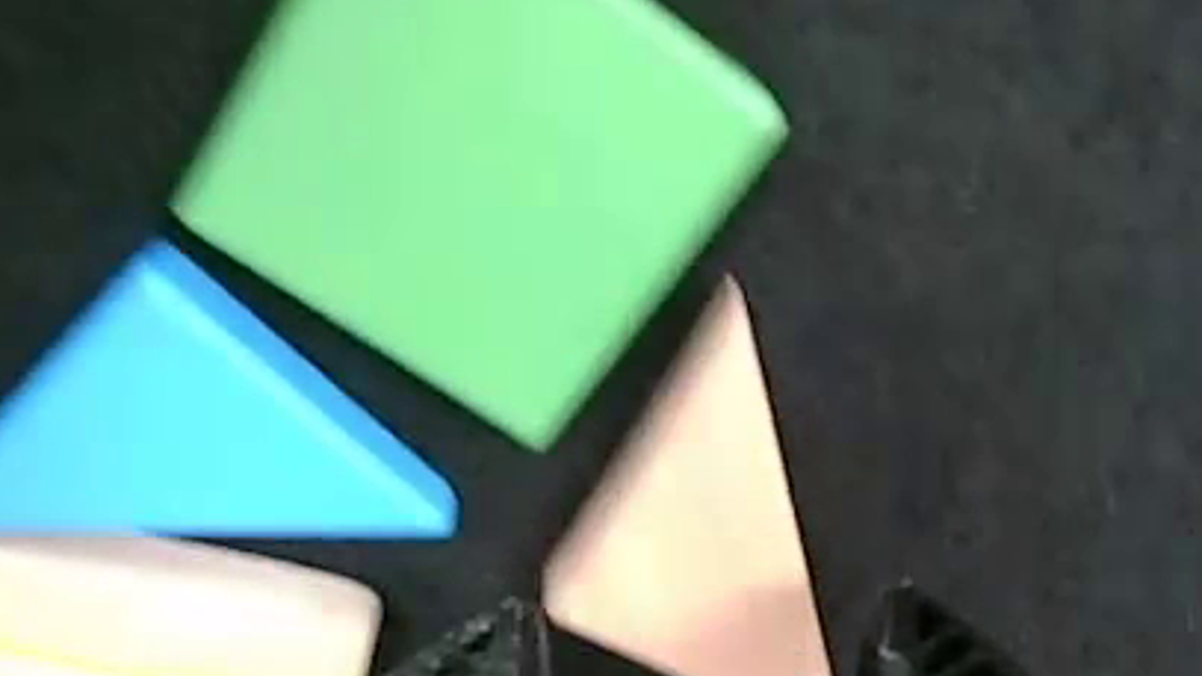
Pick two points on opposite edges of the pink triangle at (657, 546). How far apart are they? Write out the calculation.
Actual size ≈ 2.7 cm
Edge pixels: (546, 572), (793, 516)
Size in pixels = sqrt((793 - 546)^2 + (572 - 516)^2) = 253 px
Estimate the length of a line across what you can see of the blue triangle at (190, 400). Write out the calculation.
Actual size ≈ 2.7 cm
Edge pixels: (190, 258), (190, 535)
Size in pixels = 535 - 258 = 277 px
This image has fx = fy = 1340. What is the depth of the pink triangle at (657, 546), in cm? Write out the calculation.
Depth = focal length * actual size / size in pixels = 1340 * 2.7 / 253 = 14.3 cm
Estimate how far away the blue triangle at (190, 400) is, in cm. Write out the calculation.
Depth = focal length * actual size / size in pixels = 1340 * 2.7 / 277 = 13.1 cm
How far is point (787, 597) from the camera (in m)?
0.15
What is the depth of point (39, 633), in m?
0.14
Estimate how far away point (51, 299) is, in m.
0.13
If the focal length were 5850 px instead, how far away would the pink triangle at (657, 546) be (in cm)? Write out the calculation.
Depth = focal length * actual size / size in pixels = 5850 * 2.7 / 253 = 62.4 cm
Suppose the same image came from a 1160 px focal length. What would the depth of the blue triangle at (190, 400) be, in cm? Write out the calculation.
Depth = focal length * actual size / size in pixels = 1160 * 2.7 / 277 = 11.3 cm
